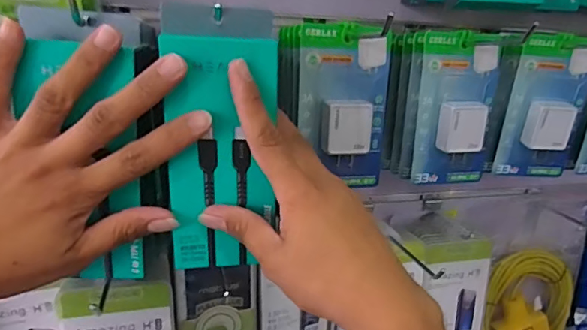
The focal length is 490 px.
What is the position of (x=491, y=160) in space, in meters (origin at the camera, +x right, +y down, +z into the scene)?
(0.216, -0.005, 0.513)

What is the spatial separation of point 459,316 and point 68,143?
48.2 cm

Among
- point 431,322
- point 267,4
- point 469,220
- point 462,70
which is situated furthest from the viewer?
point 469,220

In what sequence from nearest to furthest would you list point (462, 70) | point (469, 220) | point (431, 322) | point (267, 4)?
point (431, 322), point (462, 70), point (267, 4), point (469, 220)

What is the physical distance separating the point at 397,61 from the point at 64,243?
0.357 meters

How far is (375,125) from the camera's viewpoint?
460mm

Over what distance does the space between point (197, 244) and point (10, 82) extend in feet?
0.477

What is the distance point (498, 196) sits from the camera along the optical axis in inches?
24.89

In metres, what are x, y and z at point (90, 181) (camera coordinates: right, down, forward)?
(-0.117, 0.011, 0.301)

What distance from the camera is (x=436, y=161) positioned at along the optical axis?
0.480 meters

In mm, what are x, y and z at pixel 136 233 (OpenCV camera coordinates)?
(-99, 46, 325)

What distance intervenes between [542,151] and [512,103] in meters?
0.060

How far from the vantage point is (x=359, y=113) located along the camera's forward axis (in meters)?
0.430

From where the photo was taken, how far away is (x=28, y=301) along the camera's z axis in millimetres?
480

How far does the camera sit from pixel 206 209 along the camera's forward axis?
33.3 cm

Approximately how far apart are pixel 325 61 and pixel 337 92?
29 millimetres

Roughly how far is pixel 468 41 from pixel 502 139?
11.4 centimetres

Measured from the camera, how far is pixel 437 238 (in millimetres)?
551

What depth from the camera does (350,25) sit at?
0.428 meters

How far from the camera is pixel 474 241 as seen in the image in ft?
1.791

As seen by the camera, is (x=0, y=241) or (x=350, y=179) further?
(x=350, y=179)

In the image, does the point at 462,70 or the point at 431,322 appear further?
the point at 462,70

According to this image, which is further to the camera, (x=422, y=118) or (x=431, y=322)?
(x=422, y=118)
